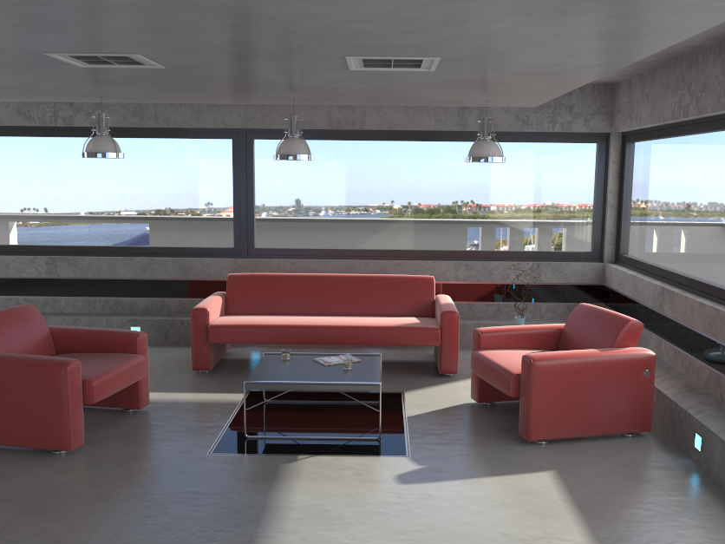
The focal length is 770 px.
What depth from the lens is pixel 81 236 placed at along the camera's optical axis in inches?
361

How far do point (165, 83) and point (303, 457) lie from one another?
3098mm

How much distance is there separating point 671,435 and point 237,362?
14.2 ft

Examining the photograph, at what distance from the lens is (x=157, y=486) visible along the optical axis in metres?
4.83

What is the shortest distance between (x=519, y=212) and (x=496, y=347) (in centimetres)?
296

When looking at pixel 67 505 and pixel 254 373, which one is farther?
pixel 254 373

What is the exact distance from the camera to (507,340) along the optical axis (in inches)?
255

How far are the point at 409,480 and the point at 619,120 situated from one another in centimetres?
526

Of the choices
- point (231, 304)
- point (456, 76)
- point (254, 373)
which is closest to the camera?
point (456, 76)

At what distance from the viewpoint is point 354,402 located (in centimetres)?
662

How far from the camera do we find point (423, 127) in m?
8.77

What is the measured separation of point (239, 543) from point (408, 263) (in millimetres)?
5258

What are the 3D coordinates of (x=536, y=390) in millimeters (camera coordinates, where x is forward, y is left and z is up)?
(5497, -1253, -857)

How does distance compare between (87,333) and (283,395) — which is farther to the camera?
(283,395)

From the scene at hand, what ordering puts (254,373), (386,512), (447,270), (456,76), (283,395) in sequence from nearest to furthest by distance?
(386,512)
(456,76)
(254,373)
(283,395)
(447,270)

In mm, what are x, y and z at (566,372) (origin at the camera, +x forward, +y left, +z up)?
(5529, -1481, -730)

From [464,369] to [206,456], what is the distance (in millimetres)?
3269

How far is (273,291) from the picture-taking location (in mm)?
8193

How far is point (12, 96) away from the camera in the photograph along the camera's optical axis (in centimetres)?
737

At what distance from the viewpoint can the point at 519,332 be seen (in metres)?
6.50

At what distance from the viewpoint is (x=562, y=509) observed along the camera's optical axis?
450 cm

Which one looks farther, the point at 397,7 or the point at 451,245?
the point at 451,245

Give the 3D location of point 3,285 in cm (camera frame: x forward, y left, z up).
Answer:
(913, 421, -17)
